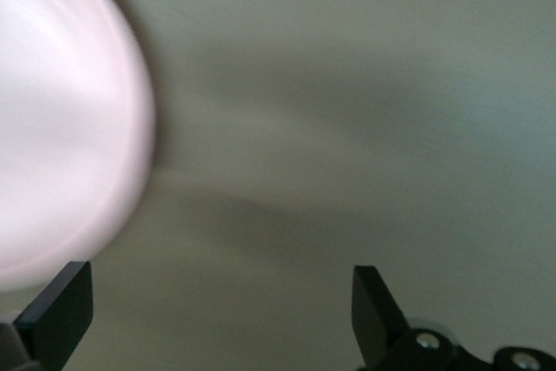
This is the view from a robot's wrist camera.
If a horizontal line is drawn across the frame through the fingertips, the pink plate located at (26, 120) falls above it.
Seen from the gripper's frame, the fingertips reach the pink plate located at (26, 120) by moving 11.1 centimeters left, 5.6 centimeters up and 8.1 centimeters forward.
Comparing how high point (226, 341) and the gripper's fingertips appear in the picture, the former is lower.
